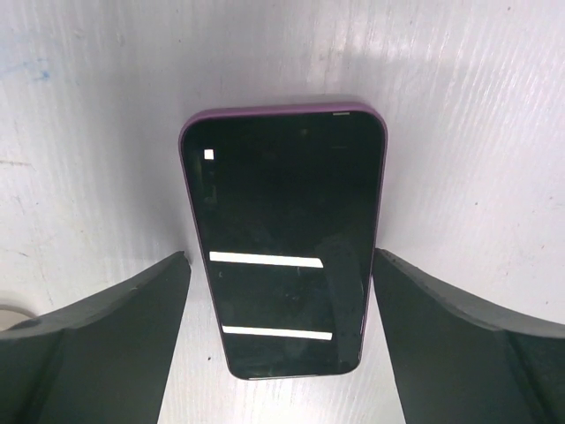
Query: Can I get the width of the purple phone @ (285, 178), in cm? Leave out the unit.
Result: 7.0
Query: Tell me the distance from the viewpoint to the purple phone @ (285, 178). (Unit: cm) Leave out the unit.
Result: 12.4
